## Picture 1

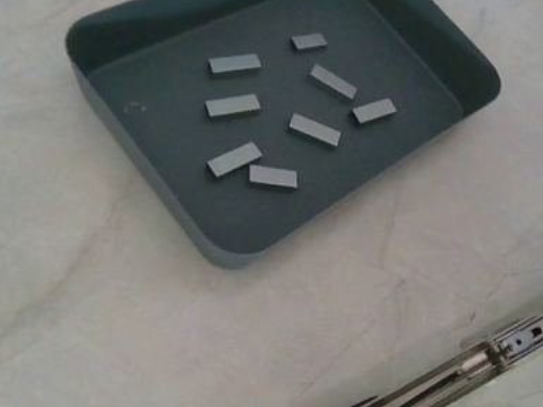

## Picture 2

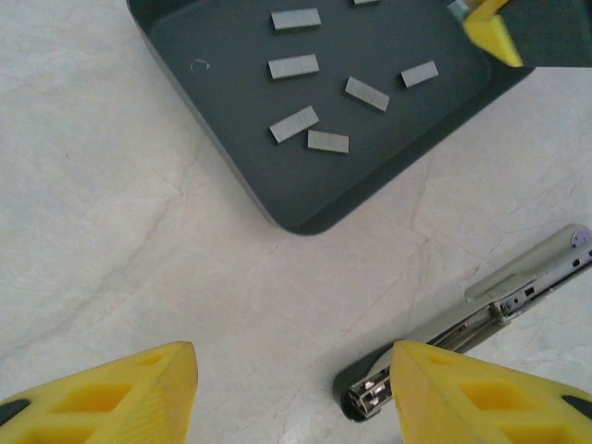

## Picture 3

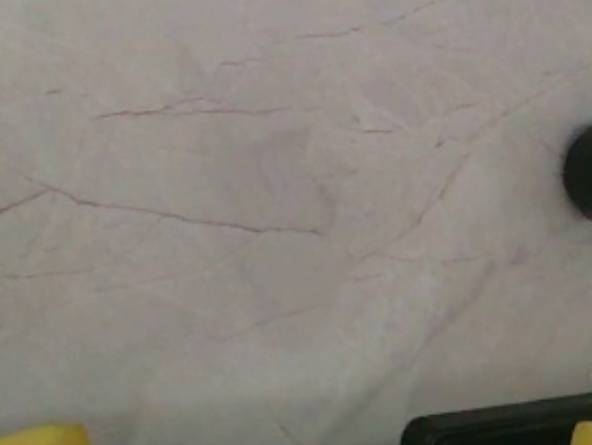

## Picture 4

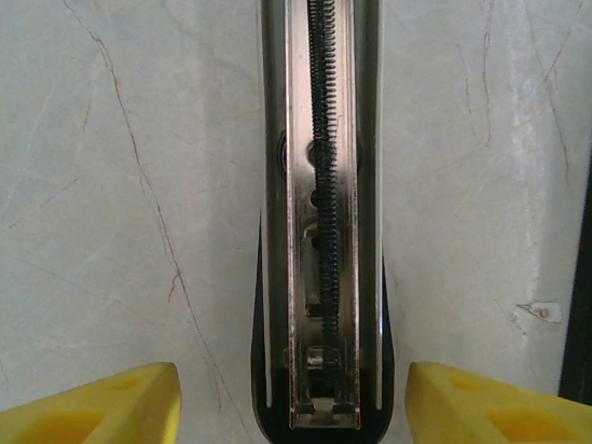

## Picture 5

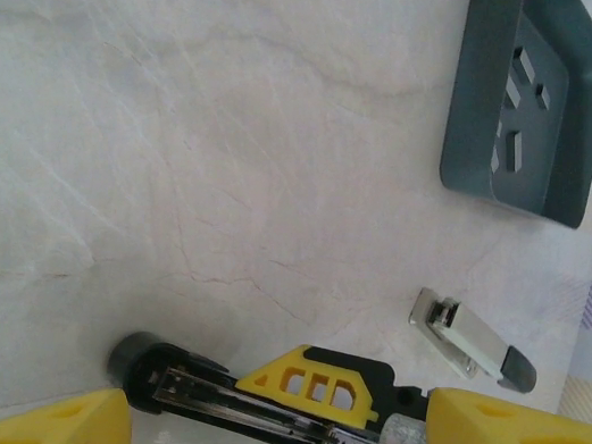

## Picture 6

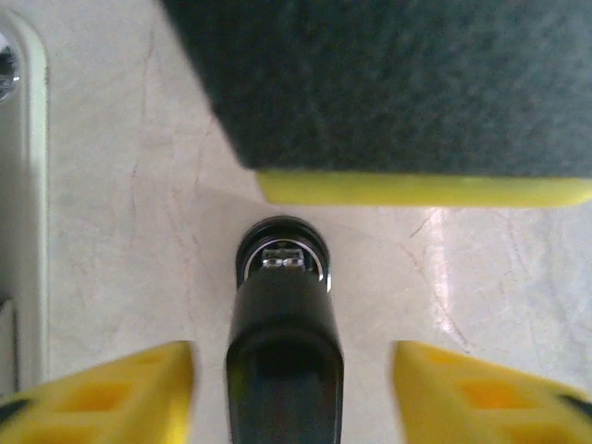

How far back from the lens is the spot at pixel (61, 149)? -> Around 135 millimeters.
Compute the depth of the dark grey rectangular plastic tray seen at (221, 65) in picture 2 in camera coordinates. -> Around 248 millimeters.
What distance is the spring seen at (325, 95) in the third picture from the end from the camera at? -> Around 77 millimeters.
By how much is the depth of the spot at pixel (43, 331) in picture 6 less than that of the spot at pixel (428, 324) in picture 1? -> 212 millimeters.
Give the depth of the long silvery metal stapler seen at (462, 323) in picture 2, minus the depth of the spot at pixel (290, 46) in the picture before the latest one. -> 37 millimeters.
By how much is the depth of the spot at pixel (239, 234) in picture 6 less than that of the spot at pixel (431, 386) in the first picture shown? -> 170 millimeters.
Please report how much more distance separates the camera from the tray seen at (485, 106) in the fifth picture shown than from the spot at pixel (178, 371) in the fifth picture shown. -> Around 144 millimeters.
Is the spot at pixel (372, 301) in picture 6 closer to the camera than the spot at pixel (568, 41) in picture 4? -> No.
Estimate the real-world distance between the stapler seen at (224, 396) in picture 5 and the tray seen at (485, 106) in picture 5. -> Around 266 millimeters.
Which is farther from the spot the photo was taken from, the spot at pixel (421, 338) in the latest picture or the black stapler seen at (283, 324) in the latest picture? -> The spot at pixel (421, 338) in the latest picture.
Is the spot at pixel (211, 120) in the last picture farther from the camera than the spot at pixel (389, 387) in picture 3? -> No.
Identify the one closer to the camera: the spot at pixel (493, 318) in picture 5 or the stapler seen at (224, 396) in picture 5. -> The stapler seen at (224, 396) in picture 5.
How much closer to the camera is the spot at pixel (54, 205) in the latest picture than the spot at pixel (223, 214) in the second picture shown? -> 105 millimeters.
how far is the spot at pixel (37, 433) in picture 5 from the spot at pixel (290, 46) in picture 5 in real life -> Around 207 millimeters.
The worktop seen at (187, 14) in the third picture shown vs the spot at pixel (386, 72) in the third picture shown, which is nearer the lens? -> The worktop seen at (187, 14) in the third picture shown.
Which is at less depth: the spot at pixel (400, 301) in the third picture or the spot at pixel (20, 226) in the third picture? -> The spot at pixel (20, 226) in the third picture.
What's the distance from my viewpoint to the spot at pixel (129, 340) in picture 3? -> Around 167 millimeters.
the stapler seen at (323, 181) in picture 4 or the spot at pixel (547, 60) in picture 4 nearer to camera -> The stapler seen at (323, 181) in picture 4.
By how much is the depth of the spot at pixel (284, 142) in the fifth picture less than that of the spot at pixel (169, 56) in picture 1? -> 166 millimeters.
